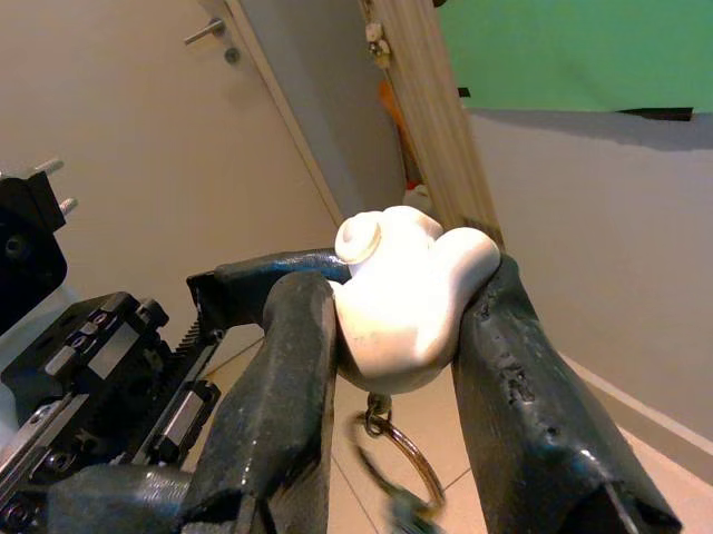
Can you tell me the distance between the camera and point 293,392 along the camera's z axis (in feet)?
0.203

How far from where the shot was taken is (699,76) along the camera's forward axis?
0.421m

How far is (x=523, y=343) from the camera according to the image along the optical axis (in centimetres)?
6.9

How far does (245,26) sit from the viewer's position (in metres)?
1.207

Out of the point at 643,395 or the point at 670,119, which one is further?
the point at 643,395

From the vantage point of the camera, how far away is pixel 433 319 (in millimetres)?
81

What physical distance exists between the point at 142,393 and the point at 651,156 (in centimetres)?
59.2

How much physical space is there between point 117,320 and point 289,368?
0.323 ft

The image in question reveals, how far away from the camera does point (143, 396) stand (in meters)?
0.143

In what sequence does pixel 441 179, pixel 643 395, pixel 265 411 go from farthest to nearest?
pixel 441 179 > pixel 643 395 > pixel 265 411

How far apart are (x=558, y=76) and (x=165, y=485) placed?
629 mm

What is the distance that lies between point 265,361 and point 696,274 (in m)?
0.677

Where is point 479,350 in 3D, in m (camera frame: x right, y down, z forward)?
(0.020, 0.014, 0.072)

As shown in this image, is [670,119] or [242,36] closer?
[670,119]

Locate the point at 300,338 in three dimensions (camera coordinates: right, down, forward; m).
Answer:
(-0.009, 0.012, 0.071)

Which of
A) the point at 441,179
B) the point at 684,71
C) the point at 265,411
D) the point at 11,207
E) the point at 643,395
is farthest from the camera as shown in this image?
the point at 441,179

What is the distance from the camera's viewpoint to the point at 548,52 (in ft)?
1.820

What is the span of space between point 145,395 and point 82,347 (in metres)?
0.026

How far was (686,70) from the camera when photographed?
42.7cm

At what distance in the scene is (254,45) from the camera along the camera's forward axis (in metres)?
1.233

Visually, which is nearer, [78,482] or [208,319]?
[78,482]

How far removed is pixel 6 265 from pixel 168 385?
0.060 metres

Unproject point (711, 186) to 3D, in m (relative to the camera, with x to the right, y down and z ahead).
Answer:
(0.385, -0.087, 0.487)
